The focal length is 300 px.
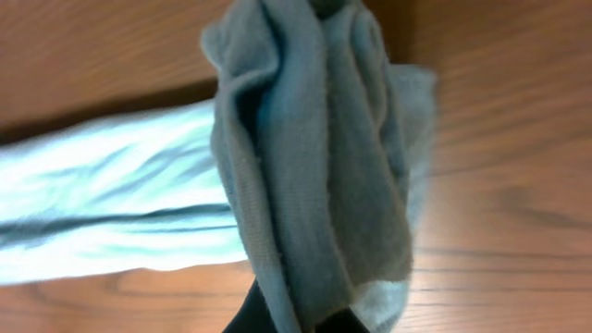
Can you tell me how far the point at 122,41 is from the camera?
15.4 centimetres

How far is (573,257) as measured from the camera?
172mm

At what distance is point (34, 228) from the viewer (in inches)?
9.17

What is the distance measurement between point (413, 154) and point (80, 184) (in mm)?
215

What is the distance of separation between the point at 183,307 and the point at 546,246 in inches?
10.69

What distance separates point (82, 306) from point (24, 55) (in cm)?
24.4

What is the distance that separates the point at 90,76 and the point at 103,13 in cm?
3.7

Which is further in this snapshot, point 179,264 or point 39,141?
point 179,264

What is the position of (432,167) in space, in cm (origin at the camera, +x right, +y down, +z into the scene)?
(7.4, 0.1, 15.9)

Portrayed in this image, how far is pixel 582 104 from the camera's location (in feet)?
0.43

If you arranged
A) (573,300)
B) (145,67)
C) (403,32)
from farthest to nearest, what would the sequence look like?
(573,300) → (145,67) → (403,32)

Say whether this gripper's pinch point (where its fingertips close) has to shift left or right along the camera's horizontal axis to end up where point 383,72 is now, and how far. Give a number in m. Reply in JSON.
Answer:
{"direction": "right", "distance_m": 0.040}

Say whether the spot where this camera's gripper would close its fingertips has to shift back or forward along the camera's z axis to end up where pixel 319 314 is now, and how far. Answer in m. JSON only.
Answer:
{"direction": "back", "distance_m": 0.036}

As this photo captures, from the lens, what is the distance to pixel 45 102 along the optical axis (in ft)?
0.59

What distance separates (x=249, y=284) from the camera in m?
0.23

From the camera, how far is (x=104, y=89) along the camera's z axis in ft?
0.56

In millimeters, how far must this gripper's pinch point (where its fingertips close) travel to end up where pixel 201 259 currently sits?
149

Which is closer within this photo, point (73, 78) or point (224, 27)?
point (224, 27)

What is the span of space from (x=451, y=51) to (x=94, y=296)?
1.127 feet

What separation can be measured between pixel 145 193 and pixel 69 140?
0.06 metres

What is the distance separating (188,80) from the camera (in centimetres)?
15.8

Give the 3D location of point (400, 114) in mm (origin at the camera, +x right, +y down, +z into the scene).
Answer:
(50, -24, 141)

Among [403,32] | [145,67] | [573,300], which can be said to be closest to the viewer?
[403,32]

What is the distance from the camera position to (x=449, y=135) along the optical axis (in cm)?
14.9

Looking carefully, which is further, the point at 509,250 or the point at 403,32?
the point at 509,250

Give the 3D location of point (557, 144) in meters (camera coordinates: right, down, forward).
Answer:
(0.127, -0.010, 0.142)

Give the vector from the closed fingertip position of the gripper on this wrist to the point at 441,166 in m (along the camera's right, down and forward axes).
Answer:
(0.079, -0.034, 0.063)
